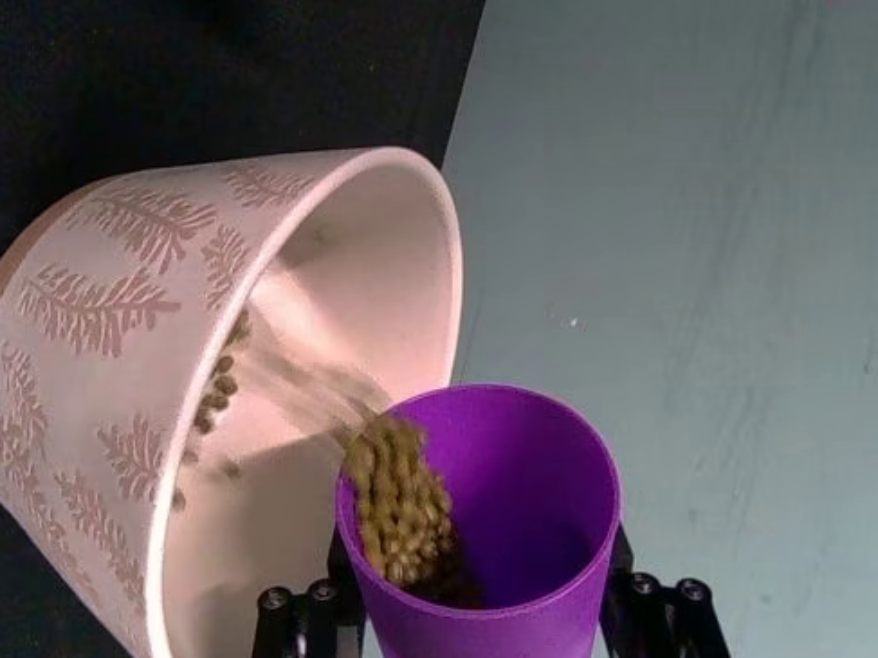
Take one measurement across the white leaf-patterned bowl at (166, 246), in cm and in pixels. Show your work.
Actual size ≈ 9.9 cm
Edges: (60, 574), (333, 152)
Apparent size = √((333 − 60)² + (574 − 152)²) = 503 px
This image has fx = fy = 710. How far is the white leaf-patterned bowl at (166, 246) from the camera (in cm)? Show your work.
Distance from the camera = focal length × actual size / apparent size = 710 × 9.9 / 503 = 14.0 cm
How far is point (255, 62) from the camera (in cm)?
22.4
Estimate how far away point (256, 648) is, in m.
0.12
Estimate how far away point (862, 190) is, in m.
0.57
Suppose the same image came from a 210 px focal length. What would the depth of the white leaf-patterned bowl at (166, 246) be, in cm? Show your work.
Distance from the camera = focal length × actual size / apparent size = 210 × 9.9 / 503 = 4.1 cm
